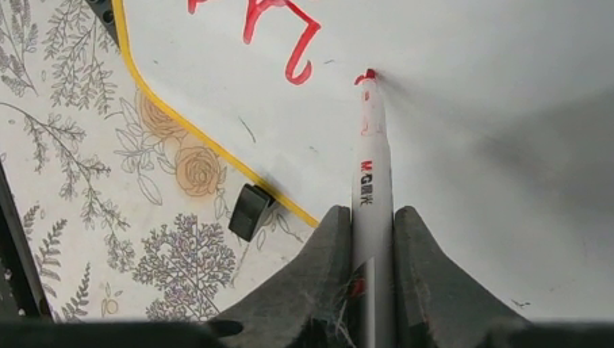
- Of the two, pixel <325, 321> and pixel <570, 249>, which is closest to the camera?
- pixel <325, 321>
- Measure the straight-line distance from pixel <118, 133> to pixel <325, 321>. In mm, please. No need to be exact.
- approximately 281 millimetres
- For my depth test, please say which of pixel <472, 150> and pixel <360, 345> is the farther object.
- pixel <472, 150>
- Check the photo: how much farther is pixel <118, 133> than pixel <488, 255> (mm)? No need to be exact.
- approximately 133 millimetres
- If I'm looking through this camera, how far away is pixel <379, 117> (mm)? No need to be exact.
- approximately 161 millimetres
